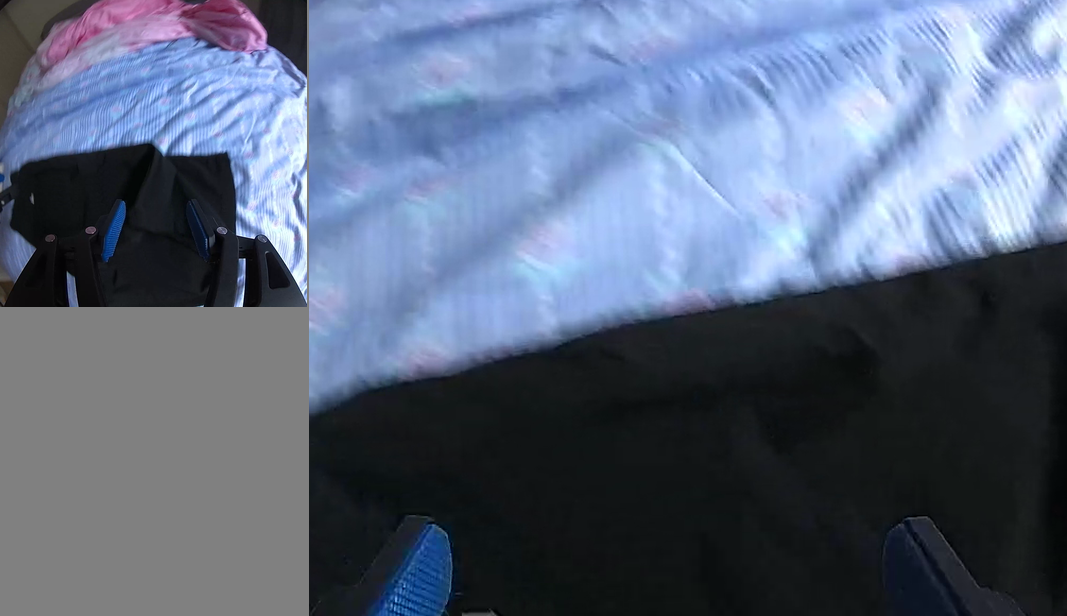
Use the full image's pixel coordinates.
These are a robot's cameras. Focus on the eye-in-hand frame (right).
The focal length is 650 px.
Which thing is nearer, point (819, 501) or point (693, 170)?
point (819, 501)

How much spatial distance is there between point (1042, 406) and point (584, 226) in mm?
205

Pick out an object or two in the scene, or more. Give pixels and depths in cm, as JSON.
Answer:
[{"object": "black pants", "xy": [728, 514], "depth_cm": 21.8}, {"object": "blue striped bed sheet", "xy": [569, 79], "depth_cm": 29.7}]

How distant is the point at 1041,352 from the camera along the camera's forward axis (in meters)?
0.25

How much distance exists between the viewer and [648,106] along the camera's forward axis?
0.30m

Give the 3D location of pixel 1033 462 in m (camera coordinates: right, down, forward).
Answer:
(0.139, 0.060, 0.230)

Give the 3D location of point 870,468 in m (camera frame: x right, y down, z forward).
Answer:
(0.067, 0.058, 0.228)

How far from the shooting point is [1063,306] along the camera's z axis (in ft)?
0.83

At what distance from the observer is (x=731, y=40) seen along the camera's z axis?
0.31m

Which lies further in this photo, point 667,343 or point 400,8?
point 400,8

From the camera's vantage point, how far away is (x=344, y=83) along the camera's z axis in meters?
0.28

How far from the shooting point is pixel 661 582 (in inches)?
8.10

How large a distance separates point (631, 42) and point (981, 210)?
0.614 feet

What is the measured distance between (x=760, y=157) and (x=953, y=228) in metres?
0.10

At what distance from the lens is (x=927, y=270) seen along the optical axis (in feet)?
0.84

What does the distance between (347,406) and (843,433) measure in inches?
7.20

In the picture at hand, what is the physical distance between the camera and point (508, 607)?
19.3 cm

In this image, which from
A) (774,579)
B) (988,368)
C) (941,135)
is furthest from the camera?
(941,135)
